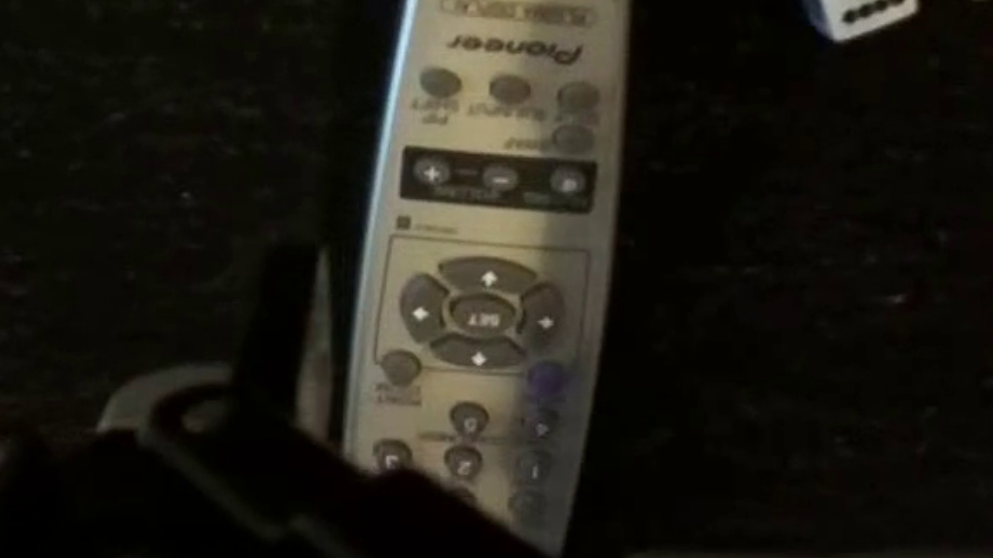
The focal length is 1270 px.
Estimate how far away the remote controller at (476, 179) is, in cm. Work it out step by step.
Actual span ≈ 4.4 cm
Edges: (376, 167), (618, 198)
Apparent span = √((618 - 376)² + (198 - 167)²) = 244 px
Depth = focal length · actual span / apparent span = 1270 · 4.4 / 244 = 22.9 cm
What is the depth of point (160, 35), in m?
0.24
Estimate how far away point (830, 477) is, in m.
0.28
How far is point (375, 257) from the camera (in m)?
0.24
